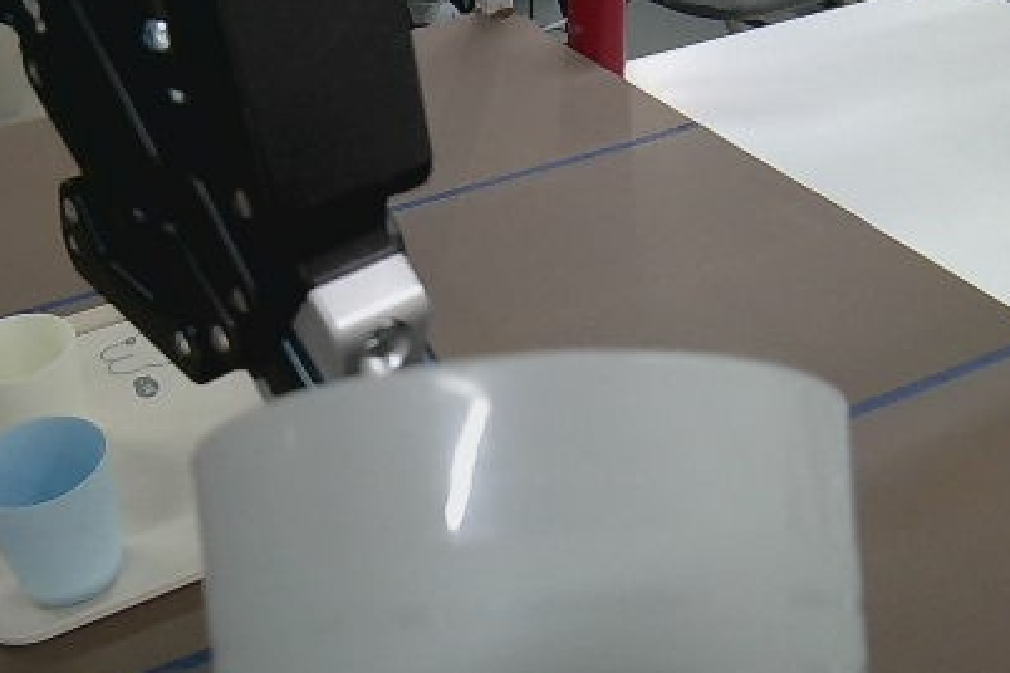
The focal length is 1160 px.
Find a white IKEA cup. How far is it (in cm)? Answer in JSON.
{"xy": [536, 619], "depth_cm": 11.7}
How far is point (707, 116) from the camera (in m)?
1.337
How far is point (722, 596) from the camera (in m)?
0.121
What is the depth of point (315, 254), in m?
0.193
